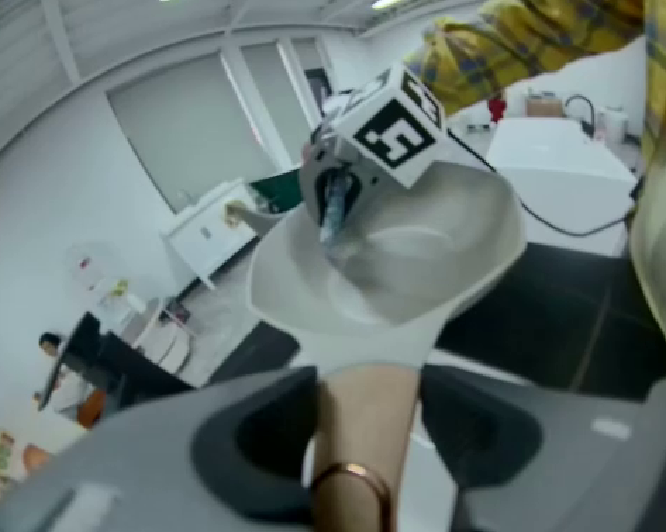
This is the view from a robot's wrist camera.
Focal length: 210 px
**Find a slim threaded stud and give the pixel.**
slim threaded stud not found

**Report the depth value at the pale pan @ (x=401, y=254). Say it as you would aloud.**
twenty-nine centimetres

